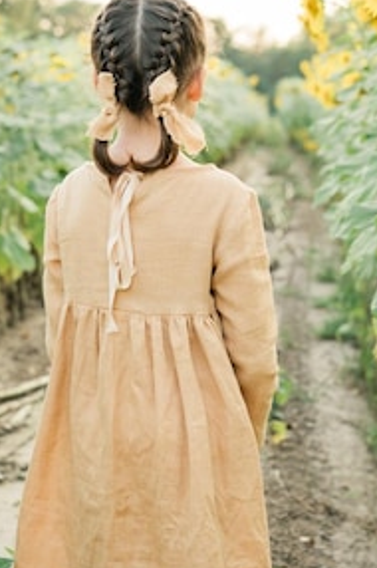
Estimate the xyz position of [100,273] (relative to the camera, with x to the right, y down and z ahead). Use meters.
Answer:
(-0.16, -0.02, 1.94)

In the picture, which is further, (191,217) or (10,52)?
(10,52)

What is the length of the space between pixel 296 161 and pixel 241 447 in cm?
1679

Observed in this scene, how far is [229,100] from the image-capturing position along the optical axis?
16778mm

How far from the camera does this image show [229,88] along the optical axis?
713 inches

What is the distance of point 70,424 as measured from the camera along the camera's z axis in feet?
6.58

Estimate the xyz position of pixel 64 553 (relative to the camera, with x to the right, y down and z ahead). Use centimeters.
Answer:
(-24, 52, 205)

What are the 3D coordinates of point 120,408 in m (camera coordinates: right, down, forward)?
(-0.12, 0.22, 1.91)

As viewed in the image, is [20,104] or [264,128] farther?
[264,128]

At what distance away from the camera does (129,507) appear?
1929 mm

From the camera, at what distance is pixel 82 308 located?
78.1 inches

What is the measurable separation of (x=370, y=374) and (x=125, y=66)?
297 centimetres

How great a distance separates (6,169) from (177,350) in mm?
4066

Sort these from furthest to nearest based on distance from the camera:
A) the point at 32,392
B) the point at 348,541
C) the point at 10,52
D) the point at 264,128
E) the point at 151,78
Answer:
1. the point at 264,128
2. the point at 10,52
3. the point at 32,392
4. the point at 348,541
5. the point at 151,78

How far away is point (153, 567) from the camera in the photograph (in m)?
1.93

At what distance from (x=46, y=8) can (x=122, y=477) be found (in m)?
22.5

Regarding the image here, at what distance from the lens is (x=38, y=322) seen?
6.43 metres

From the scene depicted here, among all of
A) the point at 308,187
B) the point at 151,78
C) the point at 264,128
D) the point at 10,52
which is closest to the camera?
the point at 151,78

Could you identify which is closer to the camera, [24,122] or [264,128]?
[24,122]

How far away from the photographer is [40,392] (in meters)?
4.93

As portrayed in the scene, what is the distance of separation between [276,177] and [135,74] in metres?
12.7

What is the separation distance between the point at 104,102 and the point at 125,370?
0.49 metres

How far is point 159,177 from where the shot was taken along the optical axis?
188 cm
